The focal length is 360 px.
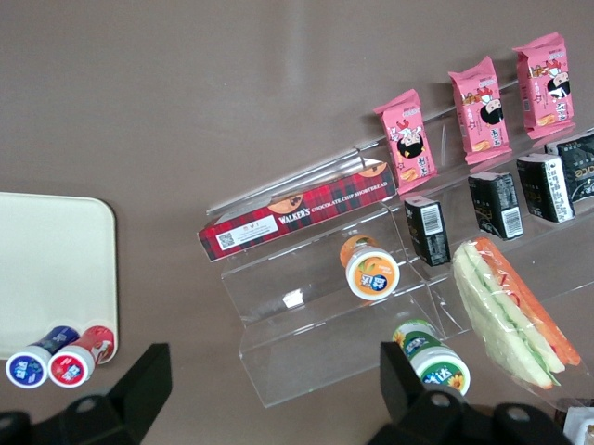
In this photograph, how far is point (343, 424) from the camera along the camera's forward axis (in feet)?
1.97

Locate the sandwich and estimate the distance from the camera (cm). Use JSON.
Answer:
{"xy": [510, 314], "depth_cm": 33.8}

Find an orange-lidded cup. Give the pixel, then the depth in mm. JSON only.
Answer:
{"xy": [372, 269], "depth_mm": 372}

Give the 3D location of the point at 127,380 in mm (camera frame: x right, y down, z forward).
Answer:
(-54, 49, 110)

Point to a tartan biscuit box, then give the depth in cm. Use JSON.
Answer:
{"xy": [297, 211], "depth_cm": 42.1}

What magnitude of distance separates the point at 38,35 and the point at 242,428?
67.1 cm

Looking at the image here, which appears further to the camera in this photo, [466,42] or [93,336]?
[93,336]

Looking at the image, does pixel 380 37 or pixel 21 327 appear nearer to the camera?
pixel 380 37

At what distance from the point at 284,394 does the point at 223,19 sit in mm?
495

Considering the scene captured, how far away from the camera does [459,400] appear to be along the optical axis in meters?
0.10

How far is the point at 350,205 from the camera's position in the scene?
0.42m

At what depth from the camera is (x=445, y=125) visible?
51.3 cm

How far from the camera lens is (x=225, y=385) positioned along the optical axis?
585 mm

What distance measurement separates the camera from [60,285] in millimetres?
549

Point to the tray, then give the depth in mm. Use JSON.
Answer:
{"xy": [46, 269], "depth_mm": 545}

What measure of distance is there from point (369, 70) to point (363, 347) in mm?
369

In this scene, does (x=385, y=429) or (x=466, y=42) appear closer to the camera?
(x=385, y=429)

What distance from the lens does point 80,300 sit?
55.4 cm

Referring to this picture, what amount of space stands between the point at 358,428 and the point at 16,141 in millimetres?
698

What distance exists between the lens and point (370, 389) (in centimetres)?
59.0

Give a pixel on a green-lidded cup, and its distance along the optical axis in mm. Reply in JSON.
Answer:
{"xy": [433, 360], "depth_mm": 327}

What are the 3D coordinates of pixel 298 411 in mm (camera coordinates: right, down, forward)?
(-5, 316, 595)

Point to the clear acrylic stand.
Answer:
(316, 307)
